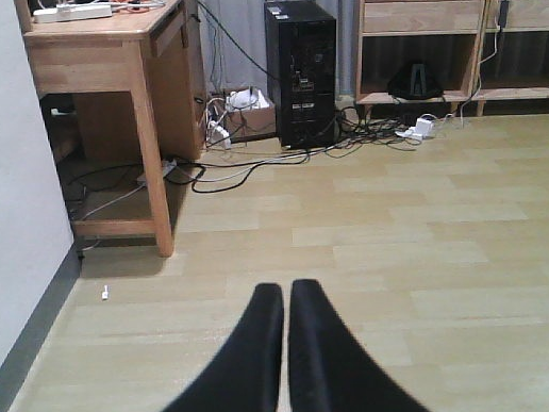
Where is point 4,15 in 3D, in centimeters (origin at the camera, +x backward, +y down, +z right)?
(-125.8, -45.4, -64.1)

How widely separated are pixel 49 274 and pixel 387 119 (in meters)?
1.867

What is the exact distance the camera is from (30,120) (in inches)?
54.18

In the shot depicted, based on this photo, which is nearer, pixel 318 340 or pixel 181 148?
pixel 318 340

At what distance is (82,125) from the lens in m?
2.340

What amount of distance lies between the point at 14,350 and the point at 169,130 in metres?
1.281

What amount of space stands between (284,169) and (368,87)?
2.966 feet

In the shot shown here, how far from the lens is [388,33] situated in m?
2.544

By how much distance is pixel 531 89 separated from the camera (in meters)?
2.772

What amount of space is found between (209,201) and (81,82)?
0.742 metres

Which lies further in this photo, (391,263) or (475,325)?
(391,263)

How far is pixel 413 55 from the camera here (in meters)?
2.912

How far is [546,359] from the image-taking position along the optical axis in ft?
4.267

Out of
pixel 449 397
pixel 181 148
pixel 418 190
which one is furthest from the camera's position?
pixel 181 148

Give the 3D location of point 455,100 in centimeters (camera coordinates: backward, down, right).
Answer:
(-270.7, -55.0, 94.6)

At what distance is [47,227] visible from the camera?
146.8 cm

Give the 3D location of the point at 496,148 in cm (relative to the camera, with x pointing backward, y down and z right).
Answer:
(-241.7, -26.7, 103.0)

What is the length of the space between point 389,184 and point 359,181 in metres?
0.126

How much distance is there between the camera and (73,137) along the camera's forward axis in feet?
8.014

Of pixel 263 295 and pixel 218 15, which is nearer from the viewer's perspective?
pixel 263 295

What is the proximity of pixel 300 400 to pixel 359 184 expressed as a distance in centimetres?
209.2

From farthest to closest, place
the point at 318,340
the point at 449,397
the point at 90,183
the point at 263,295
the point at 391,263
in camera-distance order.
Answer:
the point at 90,183 → the point at 391,263 → the point at 449,397 → the point at 263,295 → the point at 318,340

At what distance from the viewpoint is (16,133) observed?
4.294 feet
